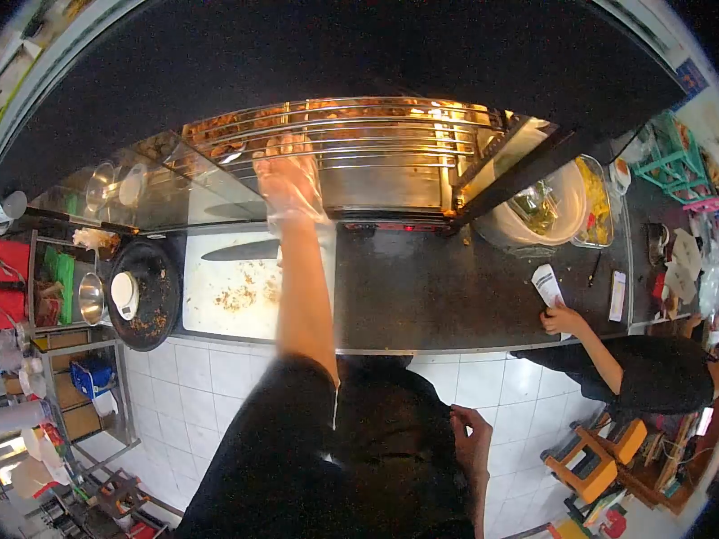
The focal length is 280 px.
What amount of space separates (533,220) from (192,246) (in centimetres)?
89.8

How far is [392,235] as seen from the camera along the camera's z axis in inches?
26.02

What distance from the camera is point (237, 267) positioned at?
2.208ft

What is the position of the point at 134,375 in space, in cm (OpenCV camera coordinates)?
(-169.1, 79.0, 144.4)

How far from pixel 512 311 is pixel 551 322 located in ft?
0.41

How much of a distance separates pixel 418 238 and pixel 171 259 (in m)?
0.70

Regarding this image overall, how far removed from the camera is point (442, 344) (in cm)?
65.7

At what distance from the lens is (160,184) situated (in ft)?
2.06

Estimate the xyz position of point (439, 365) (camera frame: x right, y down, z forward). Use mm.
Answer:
(432, 507, 1369)

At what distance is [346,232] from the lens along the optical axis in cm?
67.7

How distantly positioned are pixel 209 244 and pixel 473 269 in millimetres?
706

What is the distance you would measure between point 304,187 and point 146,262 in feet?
2.11

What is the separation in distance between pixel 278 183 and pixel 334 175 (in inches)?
8.77

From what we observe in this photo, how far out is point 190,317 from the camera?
66.8 cm

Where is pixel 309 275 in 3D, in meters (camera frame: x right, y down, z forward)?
(-0.068, 0.008, 0.371)

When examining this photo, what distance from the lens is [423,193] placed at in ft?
1.83

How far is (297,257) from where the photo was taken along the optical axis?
1.229 feet

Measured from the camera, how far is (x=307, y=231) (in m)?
0.39
